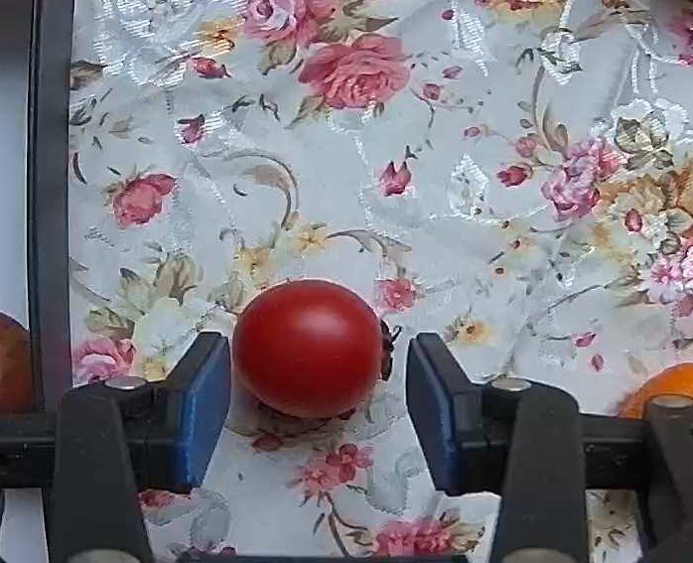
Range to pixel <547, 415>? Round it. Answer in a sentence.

Pixel <547, 415> has a depth from the camera of 0.10 metres.

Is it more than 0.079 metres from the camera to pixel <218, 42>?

yep

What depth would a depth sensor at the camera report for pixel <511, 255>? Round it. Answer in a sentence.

Looking through the camera, pixel <511, 255> is about 0.20 metres away.

